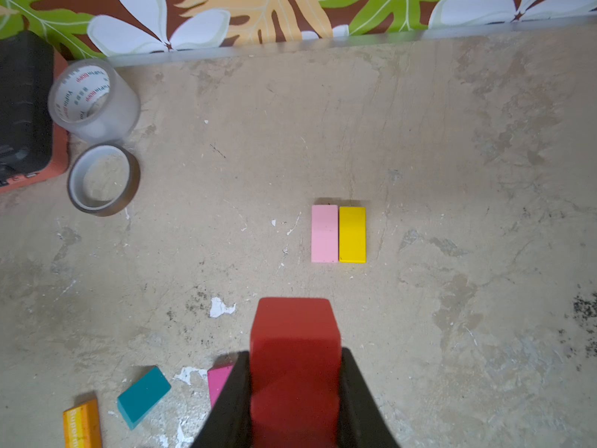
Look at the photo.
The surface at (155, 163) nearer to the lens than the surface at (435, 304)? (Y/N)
N
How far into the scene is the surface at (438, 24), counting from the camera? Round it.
14 inches
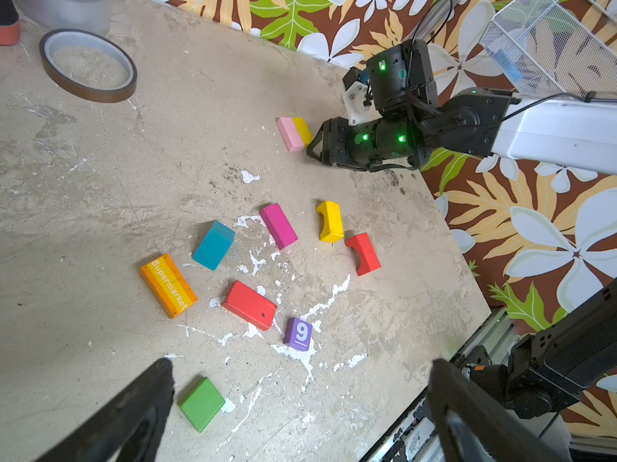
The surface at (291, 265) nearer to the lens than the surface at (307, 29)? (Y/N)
Y
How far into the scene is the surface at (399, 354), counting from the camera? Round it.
17 inches
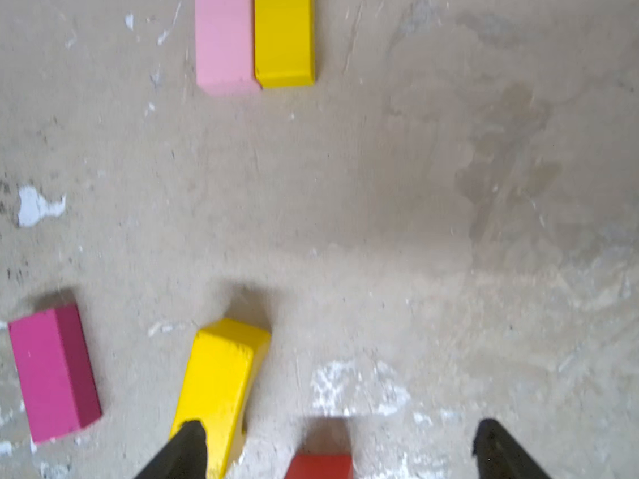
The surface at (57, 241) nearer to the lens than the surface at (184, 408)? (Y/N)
N
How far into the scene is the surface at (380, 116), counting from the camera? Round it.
8 inches
